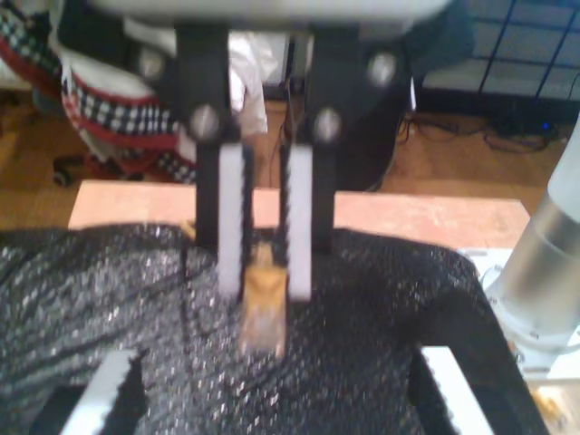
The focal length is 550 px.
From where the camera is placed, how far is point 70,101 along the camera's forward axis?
1063 mm

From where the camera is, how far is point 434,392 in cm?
11.0

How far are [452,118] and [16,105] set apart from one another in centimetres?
195.6

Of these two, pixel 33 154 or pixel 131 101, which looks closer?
pixel 131 101

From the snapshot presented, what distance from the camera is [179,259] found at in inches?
20.46

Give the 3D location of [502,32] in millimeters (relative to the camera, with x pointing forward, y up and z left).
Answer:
(2318, 787, -879)

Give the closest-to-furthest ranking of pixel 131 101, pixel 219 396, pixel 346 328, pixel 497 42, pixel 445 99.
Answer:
pixel 219 396, pixel 346 328, pixel 131 101, pixel 497 42, pixel 445 99

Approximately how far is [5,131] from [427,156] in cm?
172.3

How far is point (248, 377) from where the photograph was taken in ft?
1.463

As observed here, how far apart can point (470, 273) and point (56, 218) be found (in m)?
1.589

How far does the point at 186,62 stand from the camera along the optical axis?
158 millimetres

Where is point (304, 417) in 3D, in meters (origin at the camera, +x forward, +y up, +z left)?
(0.428, -0.151, -0.011)

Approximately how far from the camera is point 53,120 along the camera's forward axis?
223.9 cm

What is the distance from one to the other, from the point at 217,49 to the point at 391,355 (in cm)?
38.3

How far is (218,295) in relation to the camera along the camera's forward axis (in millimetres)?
498

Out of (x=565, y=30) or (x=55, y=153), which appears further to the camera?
(x=565, y=30)

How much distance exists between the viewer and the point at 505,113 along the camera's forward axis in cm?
265.2

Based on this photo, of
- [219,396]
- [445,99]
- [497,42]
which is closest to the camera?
[219,396]

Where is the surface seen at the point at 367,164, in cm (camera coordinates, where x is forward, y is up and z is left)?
(193.1, 20.0, -26.7)

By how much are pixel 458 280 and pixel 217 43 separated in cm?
46.9

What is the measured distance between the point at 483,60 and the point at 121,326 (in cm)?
234.8

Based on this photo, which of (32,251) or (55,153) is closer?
(32,251)

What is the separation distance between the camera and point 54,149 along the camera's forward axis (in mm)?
2110
